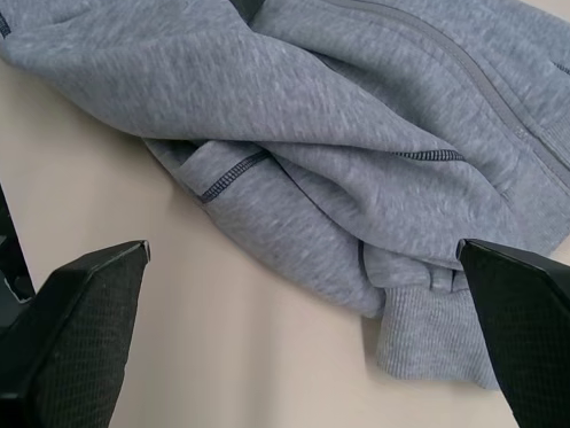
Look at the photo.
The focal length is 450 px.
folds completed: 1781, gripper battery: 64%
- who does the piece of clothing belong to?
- Can't tell who owns it from a photo.
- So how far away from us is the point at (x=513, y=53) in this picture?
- approx. 9.7 inches
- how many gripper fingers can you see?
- There are two gripper fingers in view.
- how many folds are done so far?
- 1781 folds
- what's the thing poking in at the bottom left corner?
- a dark gripper finger
